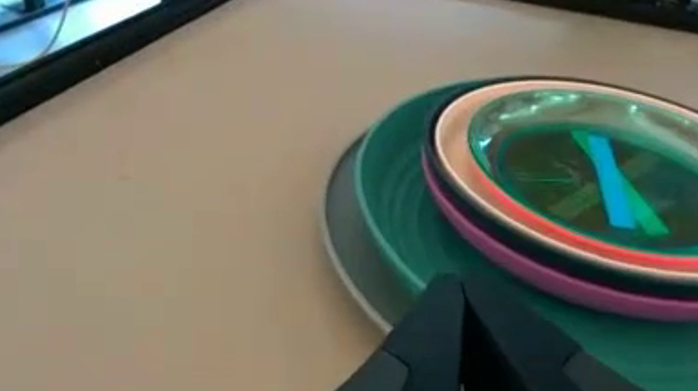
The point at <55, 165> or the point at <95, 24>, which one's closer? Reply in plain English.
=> The point at <55, 165>, by the look of it.
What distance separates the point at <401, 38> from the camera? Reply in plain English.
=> Roughly 539 millimetres.
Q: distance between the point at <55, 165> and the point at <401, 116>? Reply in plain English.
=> Approximately 199 millimetres.
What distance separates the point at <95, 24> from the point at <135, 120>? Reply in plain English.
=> 2515 millimetres
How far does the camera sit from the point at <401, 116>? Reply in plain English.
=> 333 millimetres.
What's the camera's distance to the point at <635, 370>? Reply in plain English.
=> Around 221 millimetres.
